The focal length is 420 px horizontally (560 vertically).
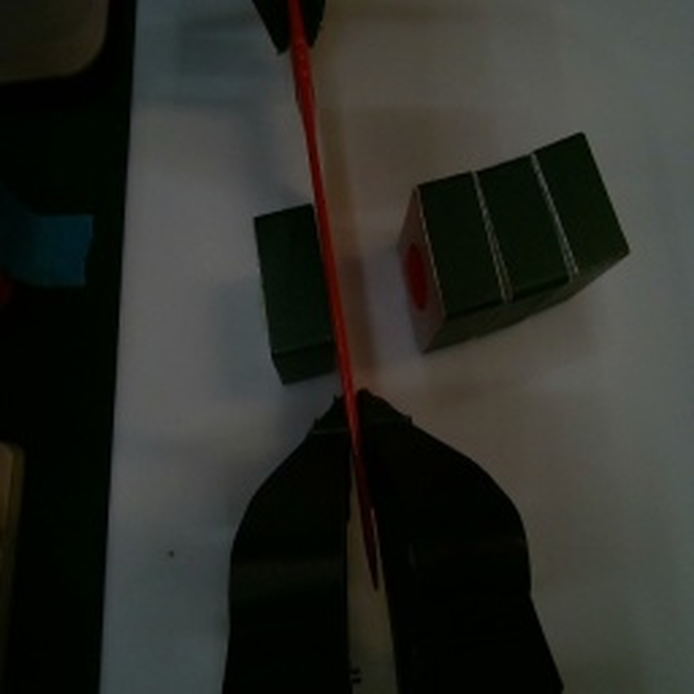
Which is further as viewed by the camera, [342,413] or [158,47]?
[158,47]

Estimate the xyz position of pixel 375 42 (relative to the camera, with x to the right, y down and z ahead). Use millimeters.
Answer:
(11, -96, 174)

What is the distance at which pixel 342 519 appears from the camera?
7.9 cm

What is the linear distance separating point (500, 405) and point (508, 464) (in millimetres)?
16

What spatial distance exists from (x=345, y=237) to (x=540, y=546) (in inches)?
4.17

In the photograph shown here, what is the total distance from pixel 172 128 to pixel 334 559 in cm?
14.6

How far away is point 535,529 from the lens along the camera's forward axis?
0.459 feet

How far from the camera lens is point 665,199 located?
0.17 m

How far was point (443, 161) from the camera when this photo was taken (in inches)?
6.49

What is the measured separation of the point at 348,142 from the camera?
0.542 ft

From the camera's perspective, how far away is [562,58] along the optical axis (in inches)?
6.88

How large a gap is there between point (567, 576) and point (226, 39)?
0.653 feet

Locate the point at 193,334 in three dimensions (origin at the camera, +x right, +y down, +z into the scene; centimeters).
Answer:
(-5.5, -0.4, 14.8)

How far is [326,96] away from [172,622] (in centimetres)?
15.4

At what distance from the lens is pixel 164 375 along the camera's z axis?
145mm

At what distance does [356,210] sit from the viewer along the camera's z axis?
0.524 feet

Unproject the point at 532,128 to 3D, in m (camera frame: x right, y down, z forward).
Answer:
(0.075, -0.067, 0.169)

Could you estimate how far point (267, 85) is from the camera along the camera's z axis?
0.551 feet

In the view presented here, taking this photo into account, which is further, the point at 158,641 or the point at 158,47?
the point at 158,47

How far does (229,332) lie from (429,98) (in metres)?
0.11
